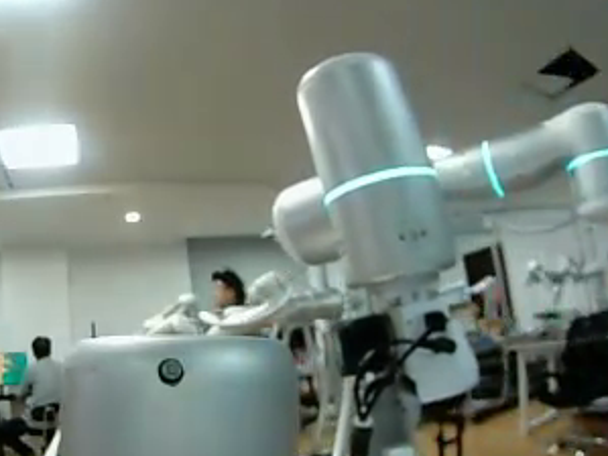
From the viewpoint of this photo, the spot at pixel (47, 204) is 3.46 m away.
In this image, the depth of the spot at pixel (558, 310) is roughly 3.09 m.
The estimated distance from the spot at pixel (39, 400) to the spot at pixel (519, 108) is 4.94 m.
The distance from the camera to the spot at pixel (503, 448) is 2.71 m.
